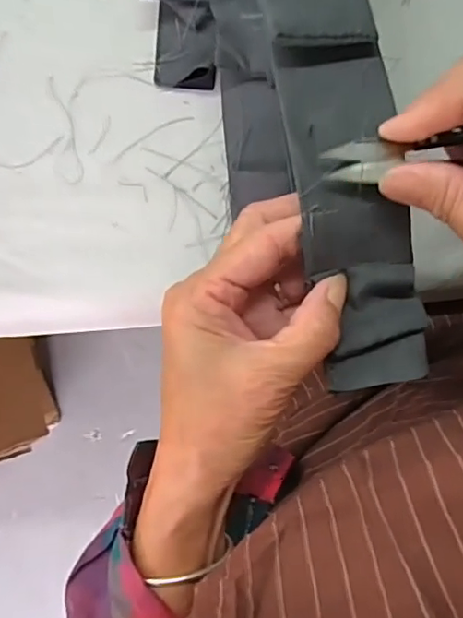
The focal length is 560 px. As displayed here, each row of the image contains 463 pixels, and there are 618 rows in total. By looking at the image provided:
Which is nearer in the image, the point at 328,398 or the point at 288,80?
the point at 288,80

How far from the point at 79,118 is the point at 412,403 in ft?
0.918

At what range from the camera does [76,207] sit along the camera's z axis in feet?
1.294

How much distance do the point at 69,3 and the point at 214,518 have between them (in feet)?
1.086

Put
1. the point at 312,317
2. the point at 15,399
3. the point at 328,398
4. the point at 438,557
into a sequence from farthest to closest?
1. the point at 15,399
2. the point at 328,398
3. the point at 312,317
4. the point at 438,557

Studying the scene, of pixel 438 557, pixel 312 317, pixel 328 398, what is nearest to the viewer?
pixel 438 557

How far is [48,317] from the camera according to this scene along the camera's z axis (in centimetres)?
41.9

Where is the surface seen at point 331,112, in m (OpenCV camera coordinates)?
(0.042, -0.079, 0.234)

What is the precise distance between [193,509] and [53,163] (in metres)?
0.260

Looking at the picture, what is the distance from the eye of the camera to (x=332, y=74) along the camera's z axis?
9.45 inches

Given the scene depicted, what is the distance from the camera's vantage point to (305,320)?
21.9 cm

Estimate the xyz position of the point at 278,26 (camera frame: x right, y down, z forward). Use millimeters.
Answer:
(21, -111, 235)

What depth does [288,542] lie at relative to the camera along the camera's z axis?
200 mm

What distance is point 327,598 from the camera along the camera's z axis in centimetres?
17.6

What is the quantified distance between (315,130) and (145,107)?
0.596ft

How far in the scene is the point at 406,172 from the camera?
0.687 feet

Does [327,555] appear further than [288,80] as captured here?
No

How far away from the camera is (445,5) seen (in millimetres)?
336

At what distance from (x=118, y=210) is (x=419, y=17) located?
0.219 metres

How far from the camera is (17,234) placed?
0.406 meters

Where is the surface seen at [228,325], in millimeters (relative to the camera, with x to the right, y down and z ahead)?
(0, 7, 223)

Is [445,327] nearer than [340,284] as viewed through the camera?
No

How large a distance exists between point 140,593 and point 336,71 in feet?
0.774
